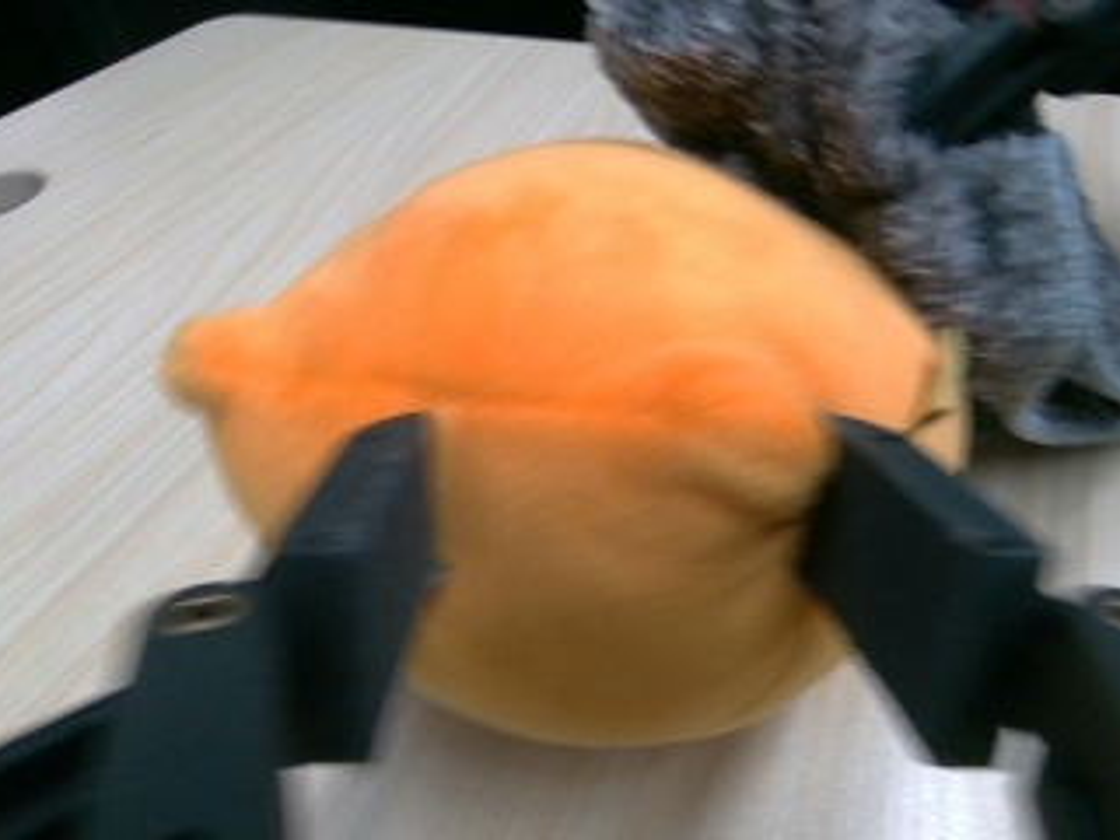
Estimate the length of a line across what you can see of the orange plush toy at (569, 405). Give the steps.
True span ≈ 8.8 cm
Endpoints: (382, 222), (830, 660)
Span in the image = √((830 − 382)² + (660 − 222)²) = 627 px
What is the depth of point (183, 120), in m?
0.411
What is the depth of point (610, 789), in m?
0.154
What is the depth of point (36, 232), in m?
0.337
